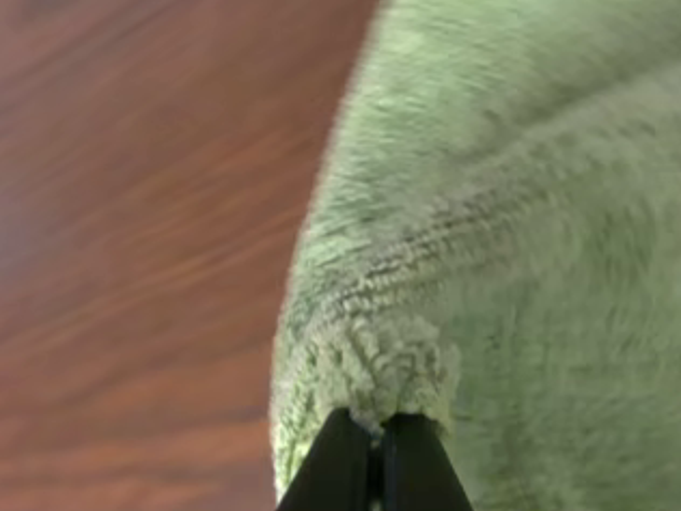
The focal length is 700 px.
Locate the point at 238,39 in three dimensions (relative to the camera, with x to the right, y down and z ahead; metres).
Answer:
(-0.040, -0.085, 0.273)

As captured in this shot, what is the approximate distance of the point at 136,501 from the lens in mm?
293

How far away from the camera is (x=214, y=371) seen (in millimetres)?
275

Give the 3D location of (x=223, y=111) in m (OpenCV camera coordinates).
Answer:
(-0.046, -0.057, 0.276)

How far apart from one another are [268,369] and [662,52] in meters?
0.17

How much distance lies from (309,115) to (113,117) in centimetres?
10.3

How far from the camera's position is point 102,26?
31.3cm

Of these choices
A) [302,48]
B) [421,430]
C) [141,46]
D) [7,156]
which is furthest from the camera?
[7,156]

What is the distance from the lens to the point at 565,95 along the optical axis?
19.2cm

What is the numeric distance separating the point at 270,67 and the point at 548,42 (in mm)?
112

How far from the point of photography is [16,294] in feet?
1.10

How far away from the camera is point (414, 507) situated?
67 millimetres

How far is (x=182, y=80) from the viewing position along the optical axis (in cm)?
28.8

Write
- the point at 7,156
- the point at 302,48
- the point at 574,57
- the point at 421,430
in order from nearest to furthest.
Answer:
the point at 421,430 → the point at 574,57 → the point at 302,48 → the point at 7,156

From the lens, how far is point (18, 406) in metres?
0.33

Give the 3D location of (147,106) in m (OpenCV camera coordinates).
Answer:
(-0.082, -0.063, 0.297)

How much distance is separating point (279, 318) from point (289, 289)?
11 millimetres

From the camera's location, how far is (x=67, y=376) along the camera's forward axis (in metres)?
0.32

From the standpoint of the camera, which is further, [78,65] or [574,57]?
[78,65]

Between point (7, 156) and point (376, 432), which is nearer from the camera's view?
point (376, 432)

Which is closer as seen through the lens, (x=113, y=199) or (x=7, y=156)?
(x=113, y=199)

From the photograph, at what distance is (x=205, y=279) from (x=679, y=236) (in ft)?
0.57

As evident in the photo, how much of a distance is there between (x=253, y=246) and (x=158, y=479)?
0.10 m
